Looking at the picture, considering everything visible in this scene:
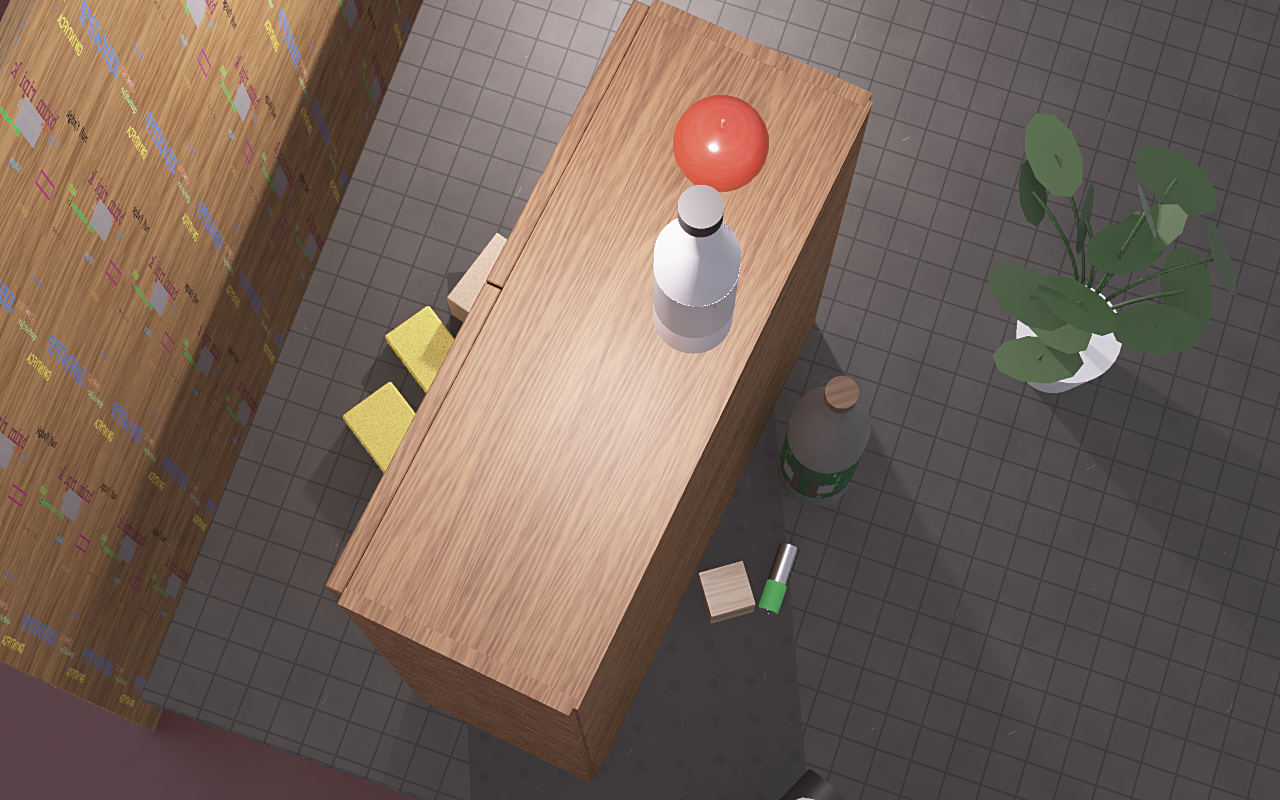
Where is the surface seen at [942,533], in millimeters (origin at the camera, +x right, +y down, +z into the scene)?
(307, 136, 2081)

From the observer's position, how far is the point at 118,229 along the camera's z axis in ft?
6.399

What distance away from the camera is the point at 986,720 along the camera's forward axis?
2031 mm

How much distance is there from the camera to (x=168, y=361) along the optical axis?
2221 millimetres

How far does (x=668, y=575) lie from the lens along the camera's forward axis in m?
1.734

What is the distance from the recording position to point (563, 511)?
1499 millimetres

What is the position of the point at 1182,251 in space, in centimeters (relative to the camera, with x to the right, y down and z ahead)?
(51.5, -14.1, 194.4)

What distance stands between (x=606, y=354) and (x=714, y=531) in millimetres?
582

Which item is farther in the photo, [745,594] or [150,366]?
[150,366]

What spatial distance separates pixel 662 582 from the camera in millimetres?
1703

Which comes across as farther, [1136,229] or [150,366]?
[150,366]

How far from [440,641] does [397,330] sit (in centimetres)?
69.2

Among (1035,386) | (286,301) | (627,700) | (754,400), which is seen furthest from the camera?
(286,301)

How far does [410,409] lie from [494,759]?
0.362 meters

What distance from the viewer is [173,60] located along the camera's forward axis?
6.392 ft

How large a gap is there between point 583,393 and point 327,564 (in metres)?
0.639

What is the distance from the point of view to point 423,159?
2.189m

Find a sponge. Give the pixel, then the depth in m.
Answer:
(421, 346), 2.107 m

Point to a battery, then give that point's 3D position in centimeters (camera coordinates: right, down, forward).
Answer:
(778, 578), at (13.8, 17.8, 204.7)
